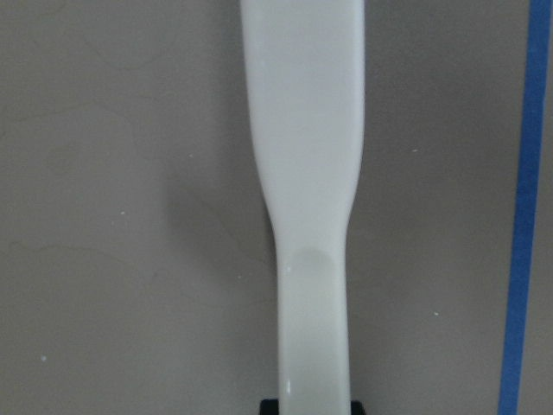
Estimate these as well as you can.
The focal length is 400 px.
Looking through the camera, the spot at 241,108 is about 0.201 m away.
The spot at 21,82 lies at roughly 0.207 m from the camera.
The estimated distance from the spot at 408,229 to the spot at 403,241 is 0.007 m.
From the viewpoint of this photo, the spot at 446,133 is 0.196 m away.
